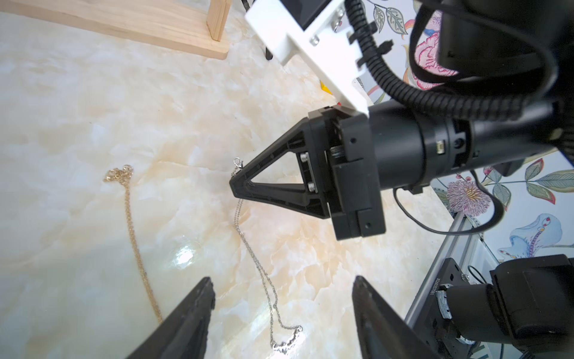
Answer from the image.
Is pixel (319, 51) nearer to the point the photo was taken from than pixel (164, 159)?
yep
Tell me how far into the scene pixel (286, 299) sits, measured from the camera. A rough figure will do.
about 198 mm
Could you estimate how far pixel (359, 104) is from the camera? A rough figure will do.
about 113 mm
Is pixel (508, 334) nearer than 120 mm to the camera or not?
nope
Pixel (129, 173) or pixel (195, 168), farther from camera?
pixel (195, 168)
